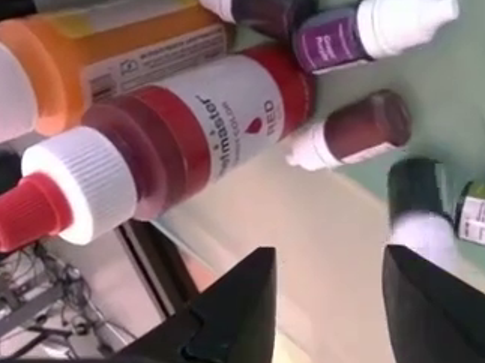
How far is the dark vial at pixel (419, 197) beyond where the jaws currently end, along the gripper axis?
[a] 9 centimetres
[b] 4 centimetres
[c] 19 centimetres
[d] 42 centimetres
b
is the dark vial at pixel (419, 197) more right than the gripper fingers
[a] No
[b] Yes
b
